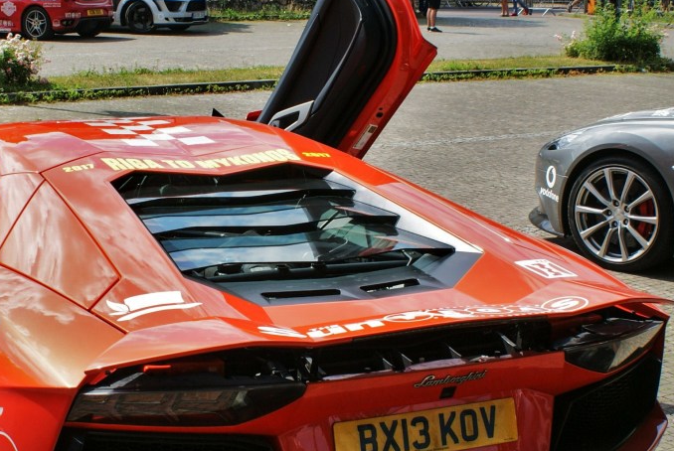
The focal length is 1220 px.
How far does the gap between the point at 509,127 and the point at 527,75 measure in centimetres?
580

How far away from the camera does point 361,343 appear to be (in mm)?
3076

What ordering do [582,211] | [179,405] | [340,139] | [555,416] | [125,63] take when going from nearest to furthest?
[179,405] < [555,416] < [340,139] < [582,211] < [125,63]

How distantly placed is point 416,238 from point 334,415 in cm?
112

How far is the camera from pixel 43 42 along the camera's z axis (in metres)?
24.0

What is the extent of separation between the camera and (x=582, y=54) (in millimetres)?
21996

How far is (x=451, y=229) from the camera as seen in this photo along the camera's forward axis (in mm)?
4078

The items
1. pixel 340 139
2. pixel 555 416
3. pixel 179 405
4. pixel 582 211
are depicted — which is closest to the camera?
pixel 179 405

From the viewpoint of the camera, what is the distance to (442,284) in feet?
11.7

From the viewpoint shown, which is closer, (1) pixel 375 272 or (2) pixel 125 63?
(1) pixel 375 272

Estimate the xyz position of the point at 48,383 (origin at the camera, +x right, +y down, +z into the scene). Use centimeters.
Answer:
(-73, 40, 301)

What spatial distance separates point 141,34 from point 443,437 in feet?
79.1

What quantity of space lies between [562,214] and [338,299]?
499cm

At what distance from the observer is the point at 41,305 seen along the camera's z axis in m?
3.35

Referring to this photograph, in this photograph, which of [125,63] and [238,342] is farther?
[125,63]

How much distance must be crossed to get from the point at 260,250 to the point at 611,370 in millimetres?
1106

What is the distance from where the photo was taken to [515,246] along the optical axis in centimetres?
400

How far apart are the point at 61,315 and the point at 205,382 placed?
1.84 feet

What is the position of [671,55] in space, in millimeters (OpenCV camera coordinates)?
(6453, -3278, 24390)

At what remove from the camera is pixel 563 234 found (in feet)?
27.0

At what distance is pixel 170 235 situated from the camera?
3.76 meters

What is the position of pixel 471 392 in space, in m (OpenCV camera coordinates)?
(0.35, 0.44, 3.22)

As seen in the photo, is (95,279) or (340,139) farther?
(340,139)
